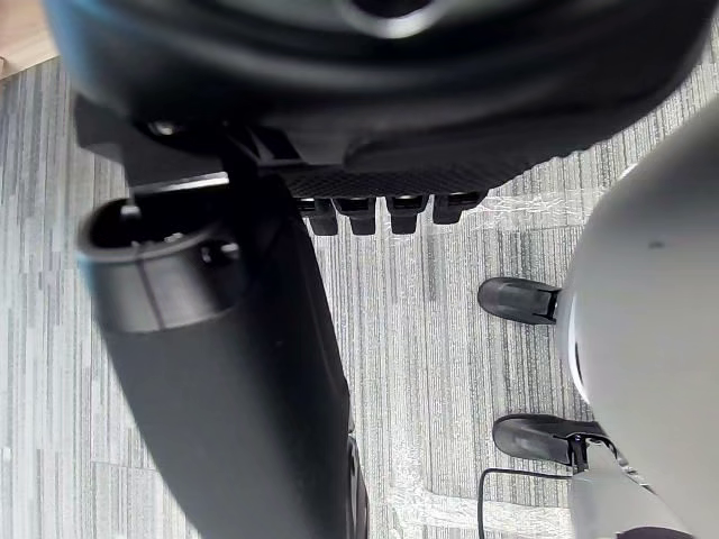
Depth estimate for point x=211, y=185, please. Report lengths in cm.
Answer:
Roughly 4.8 centimeters.
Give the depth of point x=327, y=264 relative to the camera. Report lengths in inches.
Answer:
Roughly 27.3 inches.
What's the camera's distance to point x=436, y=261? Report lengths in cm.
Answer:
The camera is 63.1 centimeters from point x=436, y=261.
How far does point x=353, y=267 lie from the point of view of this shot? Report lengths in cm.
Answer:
It's roughly 67.9 centimeters from the lens.
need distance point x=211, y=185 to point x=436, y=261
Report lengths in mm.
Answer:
It comes to 603 millimeters.
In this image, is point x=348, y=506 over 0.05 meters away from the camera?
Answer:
Yes.
